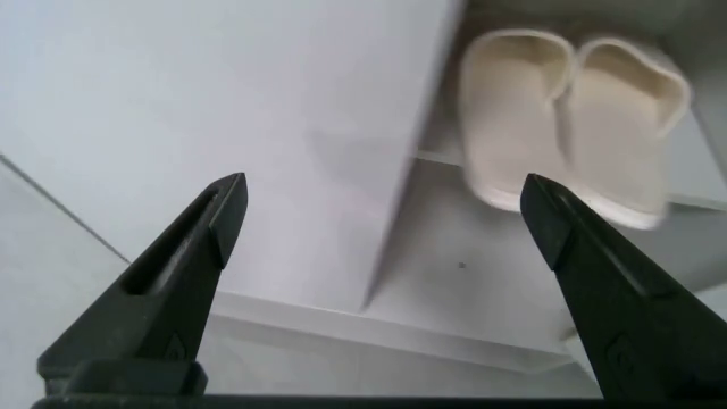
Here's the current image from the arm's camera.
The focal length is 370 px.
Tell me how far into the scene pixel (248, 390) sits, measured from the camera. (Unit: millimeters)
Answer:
468
